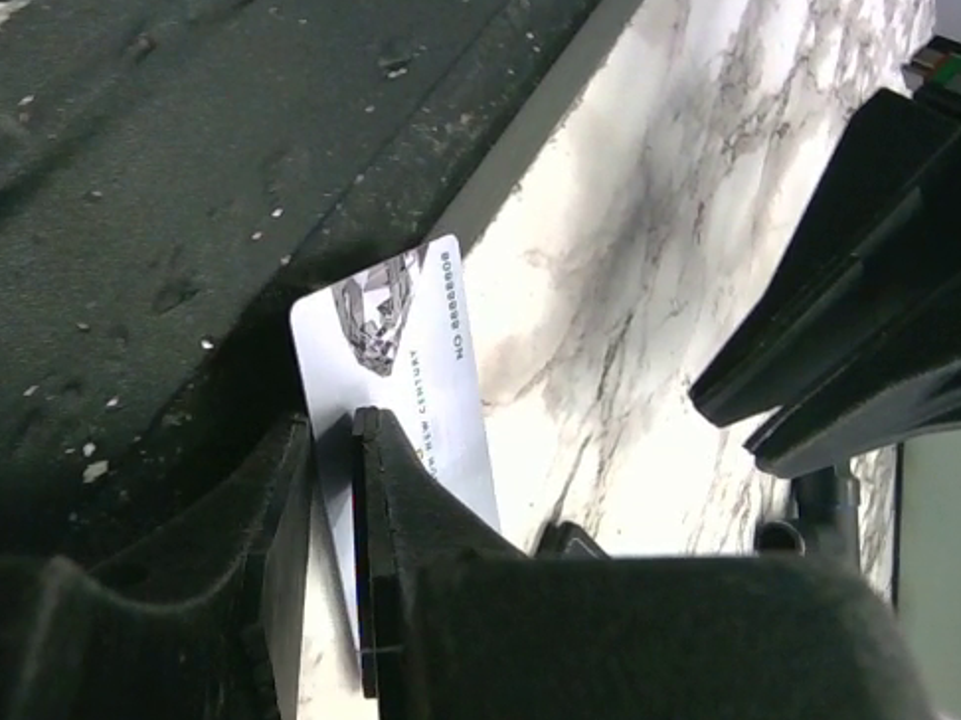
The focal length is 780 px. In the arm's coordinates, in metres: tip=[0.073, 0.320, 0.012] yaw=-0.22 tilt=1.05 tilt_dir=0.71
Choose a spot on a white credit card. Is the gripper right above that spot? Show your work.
White credit card: at (382, 339)
Where the gripper would land: (343, 427)
Error right in the picture ~ 0.006 m
Error up in the picture ~ 0.017 m
Picture right, in the arm's axes = (cos(yaw), sin(yaw)) = (cos(-0.22), sin(-0.22)) = (0.976, -0.218)
Picture up, in the arm's axes = (-sin(yaw), cos(yaw)) = (0.218, 0.976)
Move = error right * picture right + error up * picture up = 0.006 * (0.976, -0.218) + 0.017 * (0.218, 0.976) = (0.010, 0.015) m
Goal = tip + move = (0.073, 0.320) + (0.010, 0.015) = (0.083, 0.335) m
Length of the move = sqrt(0.010**2 + 0.015**2) = 0.018 m
Lined up (within 0.02 m)? 0.018 < 0.02, so yes
